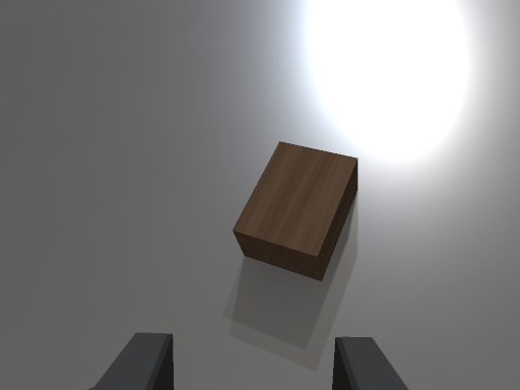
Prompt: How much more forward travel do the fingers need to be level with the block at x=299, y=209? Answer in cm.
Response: ~7.3 cm

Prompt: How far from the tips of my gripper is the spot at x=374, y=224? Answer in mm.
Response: ~96 mm

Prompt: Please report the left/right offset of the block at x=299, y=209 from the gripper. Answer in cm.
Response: 1.5 cm right

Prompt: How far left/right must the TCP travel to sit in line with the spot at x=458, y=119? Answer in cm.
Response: 8.6 cm right

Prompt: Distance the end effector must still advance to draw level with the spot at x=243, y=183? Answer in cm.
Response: ~11.0 cm

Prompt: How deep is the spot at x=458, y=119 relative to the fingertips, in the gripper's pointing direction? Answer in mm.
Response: ~114 mm

